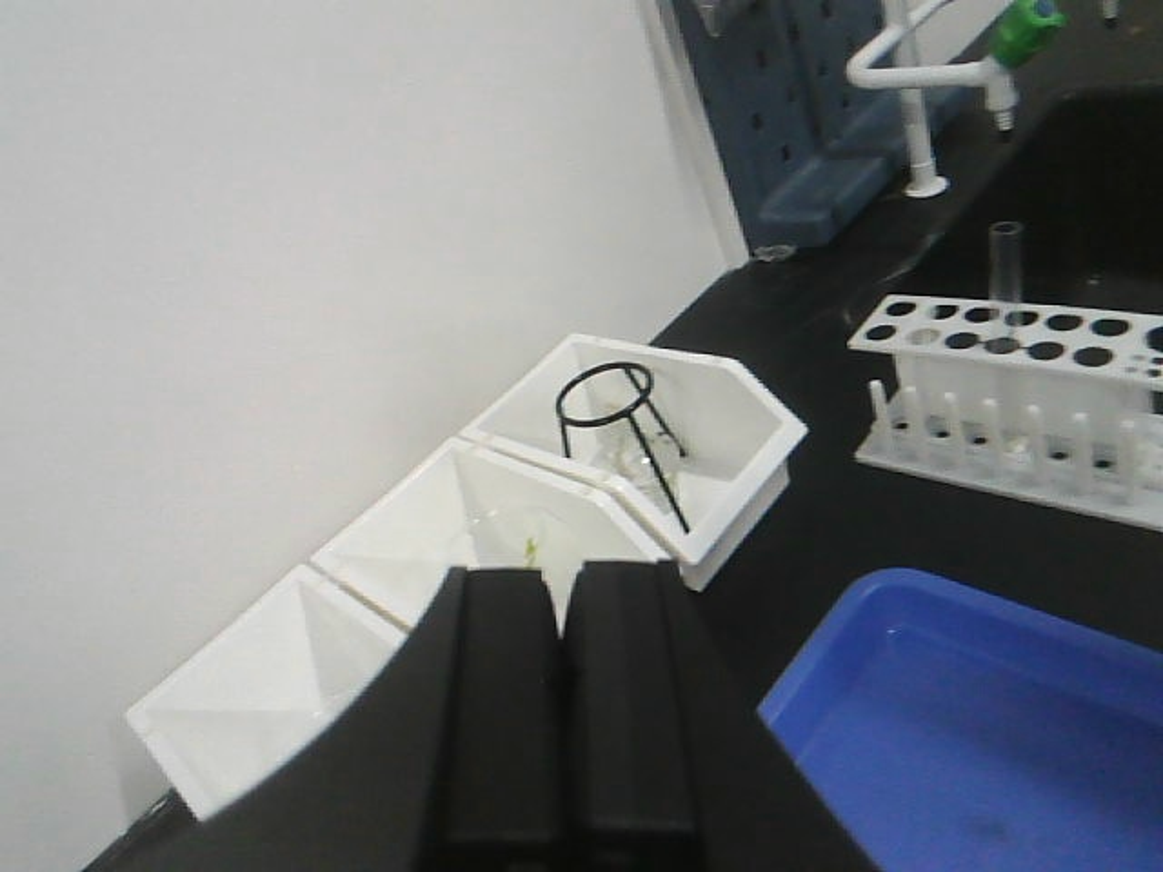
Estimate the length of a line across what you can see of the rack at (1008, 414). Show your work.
True size ≈ 13.6 cm
Endpoints: (997, 492), (1025, 304)
Size in pixels = √((1025 - 997)² + (492 - 304)²) = 190 px
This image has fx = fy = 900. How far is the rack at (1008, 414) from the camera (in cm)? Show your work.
Distance from the camera = focal length · true size / size in pixels = 900 · 13.6 / 190 = 64.4 cm
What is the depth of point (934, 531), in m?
0.642
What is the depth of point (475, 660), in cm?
9.7
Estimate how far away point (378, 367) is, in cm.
77.5
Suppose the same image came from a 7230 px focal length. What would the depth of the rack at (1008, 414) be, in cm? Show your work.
Distance from the camera = focal length · true size / size in pixels = 7230 · 13.6 / 190 = 517.5 cm
